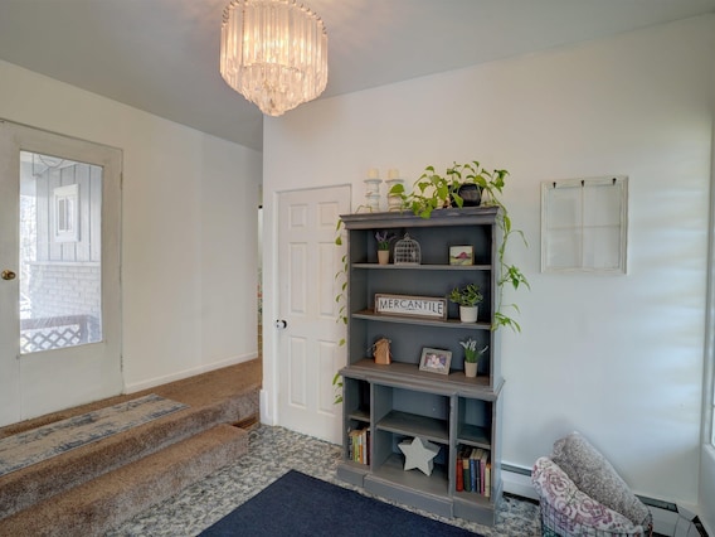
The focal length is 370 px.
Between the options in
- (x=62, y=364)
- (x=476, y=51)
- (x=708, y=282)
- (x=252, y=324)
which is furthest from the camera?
(x=252, y=324)

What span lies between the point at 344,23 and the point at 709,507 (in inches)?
122

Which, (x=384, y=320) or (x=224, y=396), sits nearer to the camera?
(x=384, y=320)

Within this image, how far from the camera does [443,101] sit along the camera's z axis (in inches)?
99.7

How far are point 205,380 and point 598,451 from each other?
3.27 m

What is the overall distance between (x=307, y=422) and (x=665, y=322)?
253cm

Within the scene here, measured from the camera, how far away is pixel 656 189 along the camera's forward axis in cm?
203

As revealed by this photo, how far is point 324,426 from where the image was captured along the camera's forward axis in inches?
118

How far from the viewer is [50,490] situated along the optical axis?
6.61 feet

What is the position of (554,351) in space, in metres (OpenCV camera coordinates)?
(1.19, 0.50, 2.26)

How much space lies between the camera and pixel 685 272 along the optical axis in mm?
1975

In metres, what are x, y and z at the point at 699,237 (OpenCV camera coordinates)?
(1.78, -0.16, 1.95)

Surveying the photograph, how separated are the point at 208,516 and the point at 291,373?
3.93 feet

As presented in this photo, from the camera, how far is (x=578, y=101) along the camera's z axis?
2.19m

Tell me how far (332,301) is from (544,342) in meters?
1.50

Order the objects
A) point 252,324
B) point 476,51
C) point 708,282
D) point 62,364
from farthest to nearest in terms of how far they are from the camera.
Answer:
point 252,324 → point 62,364 → point 476,51 → point 708,282

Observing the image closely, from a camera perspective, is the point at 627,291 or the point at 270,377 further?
the point at 270,377

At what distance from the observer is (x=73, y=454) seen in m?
2.17

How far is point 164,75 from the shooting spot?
267 cm

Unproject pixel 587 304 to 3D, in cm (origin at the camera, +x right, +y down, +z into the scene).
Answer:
(134, 21, 218)

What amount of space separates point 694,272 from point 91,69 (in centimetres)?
399

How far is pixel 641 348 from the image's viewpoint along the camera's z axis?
207 cm
